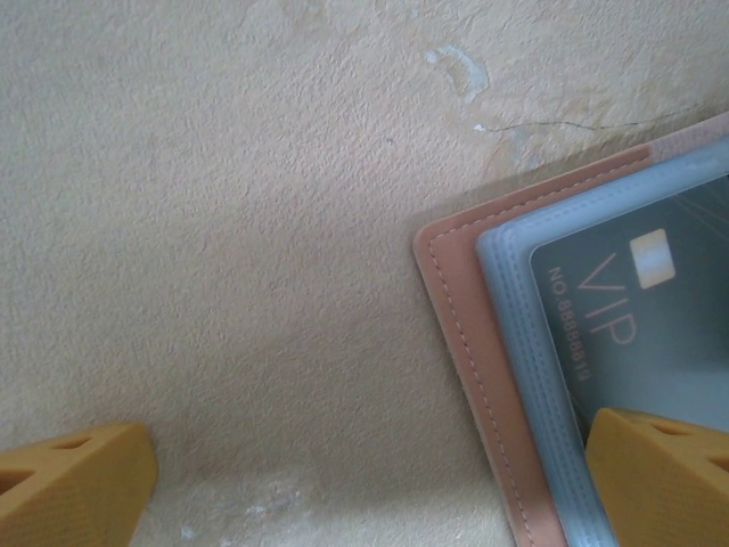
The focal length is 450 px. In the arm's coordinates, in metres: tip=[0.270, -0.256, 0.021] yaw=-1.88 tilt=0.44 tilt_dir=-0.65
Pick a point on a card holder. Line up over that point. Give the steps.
Card holder: at (447, 256)
Going straight down, the gripper lands at: (358, 420)
Error right in the picture: about 0.018 m
Error up in the picture: about 0.037 m
Picture right, in the arm's axes = (cos(yaw), sin(yaw)) = (cos(-1.88), sin(-1.88)) = (-0.304, -0.953)
Picture up, in the arm's axes = (-sin(yaw), cos(yaw)) = (0.953, -0.304)
Move = error right * picture right + error up * picture up = 0.018 * (-0.304, -0.953) + 0.037 * (0.953, -0.304) = (0.030, -0.028) m
Goal = tip + move = (0.270, -0.256) + (0.030, -0.028) = (0.300, -0.284) m
Distance to move = sqrt(0.030^2 + (-0.028)^2) = 0.041 m
Lined up before moving (within 0.02 m)? 0.041 >= 0.02, so no
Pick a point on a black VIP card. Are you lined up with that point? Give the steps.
Black VIP card: at (633, 287)
Going straight down, the gripper lands at: (358, 420)
Error right in the picture: about 0.056 m
Error up in the picture: about 0.031 m
Picture right, in the arm's axes = (cos(yaw), sin(yaw)) = (cos(-1.88), sin(-1.88)) = (-0.304, -0.953)
Picture up, in the arm's axes = (-sin(yaw), cos(yaw)) = (0.953, -0.304)
Move = error right * picture right + error up * picture up = 0.056 * (-0.304, -0.953) + 0.031 * (0.953, -0.304) = (0.013, -0.063) m
Goal = tip + move = (0.270, -0.256) + (0.013, -0.063) = (0.283, -0.319) m
Distance to move = sqrt(0.013^2 + (-0.063)^2) = 0.064 m
Lined up (within 0.02 m)? 0.064 >= 0.02, so no
